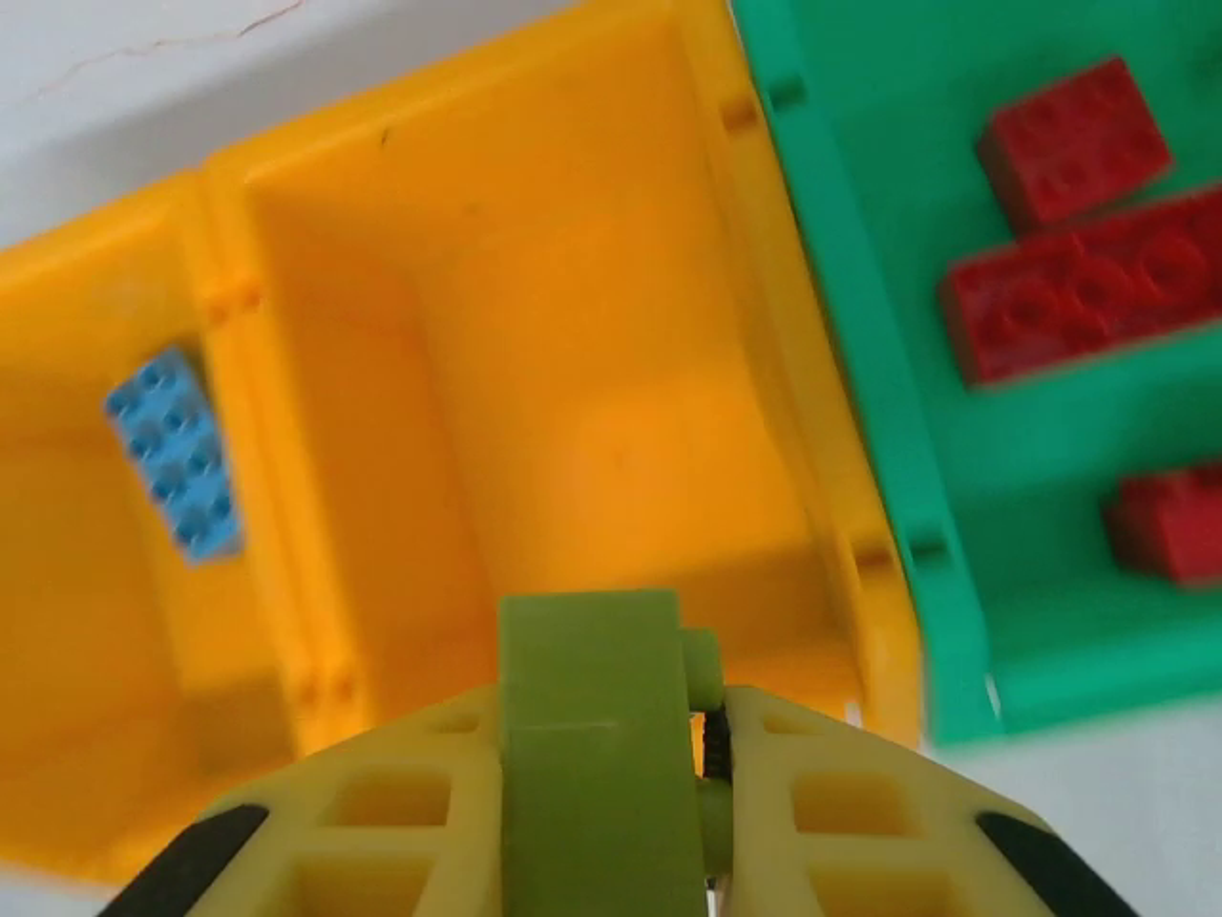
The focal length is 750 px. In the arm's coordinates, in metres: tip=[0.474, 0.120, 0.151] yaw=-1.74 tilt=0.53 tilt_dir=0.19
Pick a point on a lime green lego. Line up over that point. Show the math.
Lime green lego: pixel (596, 663)
Spot straight below the gripper: (618, 726)
Offset right in the picture: about 0.002 m
Offset up in the picture: about 0.013 m
Picture right, in the arm's axes = (cos(yaw), sin(yaw)) = (cos(-1.74), sin(-1.74)) = (-0.168, -0.986)
Picture up, in the arm's axes = (-sin(yaw), cos(yaw)) = (0.986, -0.168)
Move = offset right * picture right + offset up * picture up = 0.002 * (-0.168, -0.986) + 0.013 * (0.986, -0.168) = (0.012, -0.004) m
Goal = tip + move = (0.474, 0.120) + (0.012, -0.004) = (0.486, 0.116) m
Length of the move = sqrt(0.012^2 + (-0.004)^2) = 0.013 m
Lined up before the move (within 0.02 m)? 0.013 < 0.02, so yes
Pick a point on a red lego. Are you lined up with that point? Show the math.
Red lego: pixel (1079, 144)
Spot straight below the gripper: (618, 726)
Offset right in the picture: about 0.093 m
Offset up in the picture: about 0.113 m
Picture right, in the arm's axes = (cos(yaw), sin(yaw)) = (cos(-1.74), sin(-1.74)) = (-0.168, -0.986)
Picture up, in the arm's axes = (-sin(yaw), cos(yaw)) = (0.986, -0.168)
Move = offset right * picture right + offset up * picture up = 0.093 * (-0.168, -0.986) + 0.113 * (0.986, -0.168) = (0.096, -0.111) m
Goal = tip + move = (0.474, 0.120) + (0.096, -0.111) = (0.570, 0.009) m
Length of the move = sqrt(0.096^2 + (-0.111)^2) = 0.147 m
Lined up (within 0.02 m)? 0.147 >= 0.02, so no
